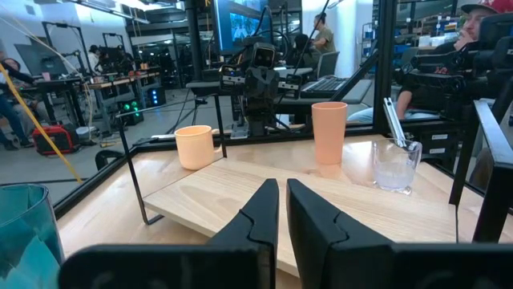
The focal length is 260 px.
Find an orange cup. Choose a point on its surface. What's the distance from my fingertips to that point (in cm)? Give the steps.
Where the fingertips would meet: at (282, 192), depth ≈ 11.0 cm
Orange cup: at (329, 111), depth ≈ 54.1 cm
Forward = object depth − fingertip depth = 54.1 − 11.0 = 43.1 cm
Right of the fingertips ≈ 13.7 cm
Down from the fingertips ≈ -9.2 cm
Total distance = √(forward² + right² + down²) = √(43.1² + 13.7² + (-9.2)²) = 46.2 cm
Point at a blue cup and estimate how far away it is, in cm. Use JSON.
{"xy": [30, 247], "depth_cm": 17.7}
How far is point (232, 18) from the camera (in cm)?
120.1
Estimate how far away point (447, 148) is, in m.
0.79
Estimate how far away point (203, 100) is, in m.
1.30
